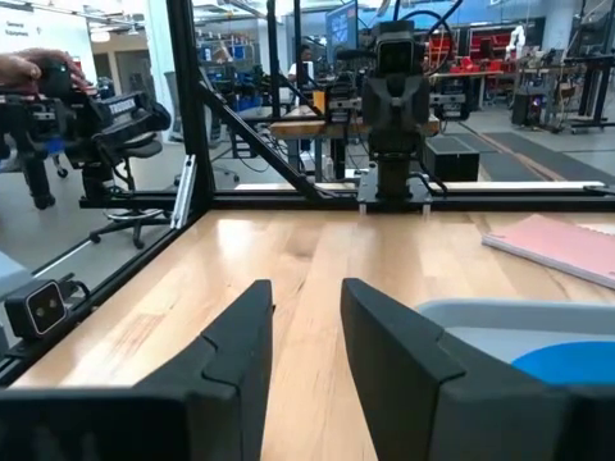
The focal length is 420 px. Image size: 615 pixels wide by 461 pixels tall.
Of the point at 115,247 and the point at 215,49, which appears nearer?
the point at 115,247

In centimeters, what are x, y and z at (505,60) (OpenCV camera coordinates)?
(222.8, -192.3, 487.4)

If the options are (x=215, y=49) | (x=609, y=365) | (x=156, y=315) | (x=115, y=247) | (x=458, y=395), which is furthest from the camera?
(x=215, y=49)

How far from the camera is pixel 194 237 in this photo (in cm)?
68.1

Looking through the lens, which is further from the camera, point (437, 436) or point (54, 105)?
point (54, 105)

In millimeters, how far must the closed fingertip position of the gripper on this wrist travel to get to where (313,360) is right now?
290

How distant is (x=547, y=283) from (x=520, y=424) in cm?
51.8

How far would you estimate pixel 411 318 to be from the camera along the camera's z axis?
8.4cm

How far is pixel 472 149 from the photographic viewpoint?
2.380m

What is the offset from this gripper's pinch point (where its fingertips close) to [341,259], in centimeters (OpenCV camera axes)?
(4.3, 2.1, 47.0)

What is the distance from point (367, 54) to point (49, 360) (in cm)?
54.1

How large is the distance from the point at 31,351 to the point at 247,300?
1.329 feet

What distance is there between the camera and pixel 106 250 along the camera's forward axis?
2.889 m

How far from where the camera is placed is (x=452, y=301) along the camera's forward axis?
1.379ft

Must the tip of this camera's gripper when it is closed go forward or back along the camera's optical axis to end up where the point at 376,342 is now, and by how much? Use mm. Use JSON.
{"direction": "back", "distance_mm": 26}

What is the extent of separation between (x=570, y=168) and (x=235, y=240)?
3578mm

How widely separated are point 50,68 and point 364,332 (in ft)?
2.704

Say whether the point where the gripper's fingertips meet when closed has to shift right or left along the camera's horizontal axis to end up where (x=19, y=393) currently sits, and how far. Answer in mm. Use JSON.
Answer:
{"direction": "left", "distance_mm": 26}

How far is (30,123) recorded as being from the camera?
2.198 feet

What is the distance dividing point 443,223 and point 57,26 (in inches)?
221.14

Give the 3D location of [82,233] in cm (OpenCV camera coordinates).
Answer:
(-177.6, 2.5, 315.2)

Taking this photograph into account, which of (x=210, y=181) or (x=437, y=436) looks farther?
(x=210, y=181)

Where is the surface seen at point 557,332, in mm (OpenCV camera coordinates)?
(233, 95, 408)

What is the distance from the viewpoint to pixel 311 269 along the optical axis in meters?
0.553

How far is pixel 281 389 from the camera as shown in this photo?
0.347 meters

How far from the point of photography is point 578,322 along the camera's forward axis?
1.334ft

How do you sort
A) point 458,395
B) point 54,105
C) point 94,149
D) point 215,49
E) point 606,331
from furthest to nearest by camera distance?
point 215,49 > point 94,149 > point 54,105 > point 606,331 > point 458,395
